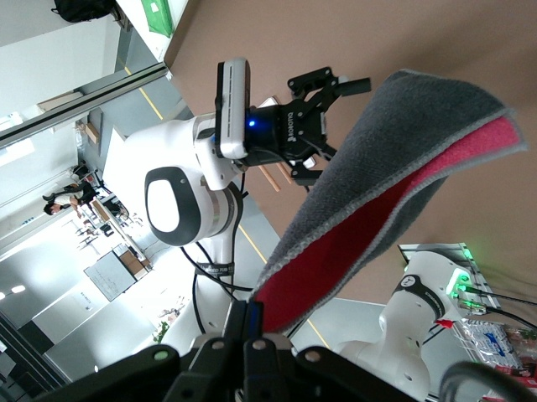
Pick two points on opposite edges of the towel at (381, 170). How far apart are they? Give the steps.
Real size ≈ 15.4 cm
Opposite edges: (270, 256), (484, 91)
Size in the image = sqrt((484 - 270)^2 + (256 - 91)^2) = 270 px
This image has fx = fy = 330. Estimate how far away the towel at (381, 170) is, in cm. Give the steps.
Distance from the camera = focal length * real size / size in the image = 330 * 15.4 / 270 = 18.8 cm
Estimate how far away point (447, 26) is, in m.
0.556
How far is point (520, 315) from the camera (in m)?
0.807
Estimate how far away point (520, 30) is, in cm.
49.4
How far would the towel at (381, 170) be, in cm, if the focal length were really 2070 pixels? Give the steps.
Distance from the camera = focal length * real size / size in the image = 2070 * 15.4 / 270 = 118.1 cm
